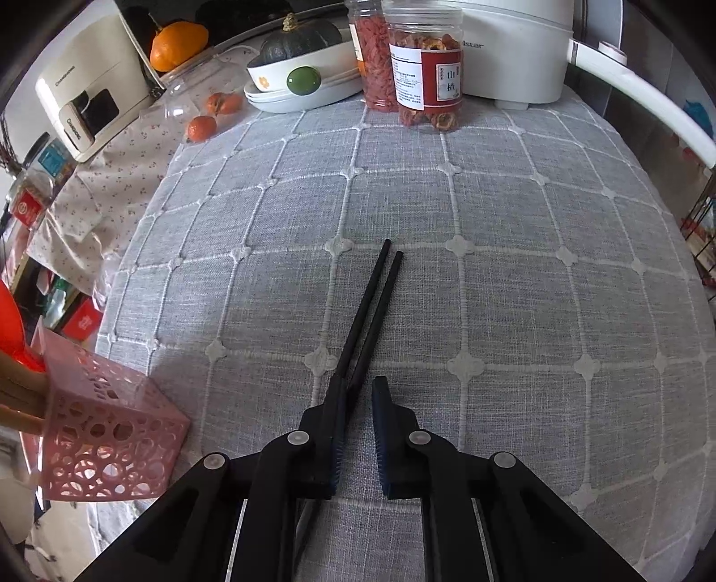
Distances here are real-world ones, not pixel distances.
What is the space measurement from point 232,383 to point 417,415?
3.99 inches

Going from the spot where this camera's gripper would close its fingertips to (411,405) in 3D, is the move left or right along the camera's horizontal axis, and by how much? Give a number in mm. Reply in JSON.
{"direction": "right", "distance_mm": 22}

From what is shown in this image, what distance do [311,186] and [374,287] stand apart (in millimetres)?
101

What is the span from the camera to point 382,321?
139 millimetres

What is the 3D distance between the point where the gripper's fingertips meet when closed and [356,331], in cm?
3.0

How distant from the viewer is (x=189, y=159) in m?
0.26

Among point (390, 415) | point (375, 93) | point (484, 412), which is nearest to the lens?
point (390, 415)

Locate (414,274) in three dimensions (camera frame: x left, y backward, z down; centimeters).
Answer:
(-2.9, -14.6, -2.2)

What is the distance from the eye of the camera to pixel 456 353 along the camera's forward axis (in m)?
0.13

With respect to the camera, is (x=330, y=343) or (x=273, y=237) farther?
(x=273, y=237)

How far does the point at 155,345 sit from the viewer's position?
0.16 metres

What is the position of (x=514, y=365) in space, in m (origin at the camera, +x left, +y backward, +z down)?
(-0.075, -0.118, 0.024)

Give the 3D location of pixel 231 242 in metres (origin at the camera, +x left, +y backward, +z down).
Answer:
(0.094, -0.181, -0.053)

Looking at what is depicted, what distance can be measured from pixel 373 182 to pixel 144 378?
0.21m

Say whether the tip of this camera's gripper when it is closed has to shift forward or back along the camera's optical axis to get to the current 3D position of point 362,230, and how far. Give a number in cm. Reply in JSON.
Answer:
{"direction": "forward", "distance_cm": 3.4}

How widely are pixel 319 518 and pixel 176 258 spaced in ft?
0.70

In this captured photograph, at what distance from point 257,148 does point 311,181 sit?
104 millimetres

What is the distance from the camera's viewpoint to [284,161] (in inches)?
8.20

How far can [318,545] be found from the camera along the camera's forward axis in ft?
0.33

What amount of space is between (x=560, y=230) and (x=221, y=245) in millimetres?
238

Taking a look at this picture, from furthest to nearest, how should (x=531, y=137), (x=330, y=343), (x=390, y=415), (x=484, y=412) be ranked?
(x=531, y=137) → (x=330, y=343) → (x=484, y=412) → (x=390, y=415)

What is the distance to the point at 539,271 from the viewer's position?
13.3 cm

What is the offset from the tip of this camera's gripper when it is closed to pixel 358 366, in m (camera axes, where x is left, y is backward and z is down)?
(0.002, -0.002, -0.012)

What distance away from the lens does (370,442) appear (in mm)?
118

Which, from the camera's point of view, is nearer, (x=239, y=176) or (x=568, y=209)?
(x=568, y=209)

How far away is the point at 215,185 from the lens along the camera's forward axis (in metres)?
0.22

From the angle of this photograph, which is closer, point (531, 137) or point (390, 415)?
point (390, 415)
